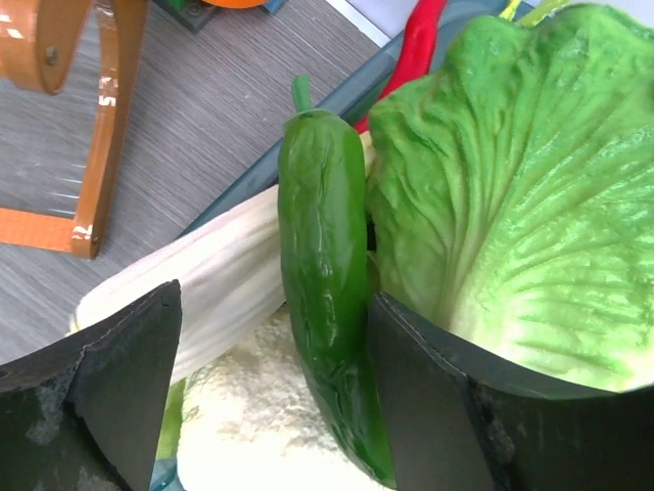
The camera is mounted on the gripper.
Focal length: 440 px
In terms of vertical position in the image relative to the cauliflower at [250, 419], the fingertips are further up.
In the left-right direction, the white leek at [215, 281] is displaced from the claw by 2.1 centimetres to the left.
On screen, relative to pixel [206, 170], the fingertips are lower.
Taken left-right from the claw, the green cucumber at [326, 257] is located 1.8 centimetres to the right.
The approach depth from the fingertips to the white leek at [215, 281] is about 1.5 centimetres.
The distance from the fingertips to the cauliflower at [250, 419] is 6.5 centimetres.
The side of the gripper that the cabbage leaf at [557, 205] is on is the right.
